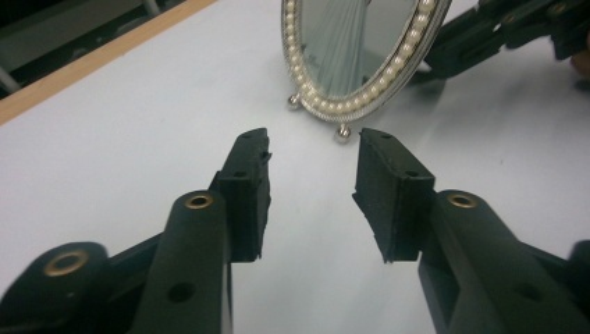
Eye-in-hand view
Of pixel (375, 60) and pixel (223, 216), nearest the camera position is pixel (223, 216).
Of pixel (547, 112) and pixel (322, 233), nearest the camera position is pixel (322, 233).
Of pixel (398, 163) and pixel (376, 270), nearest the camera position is pixel (398, 163).
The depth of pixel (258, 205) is 8.4cm.
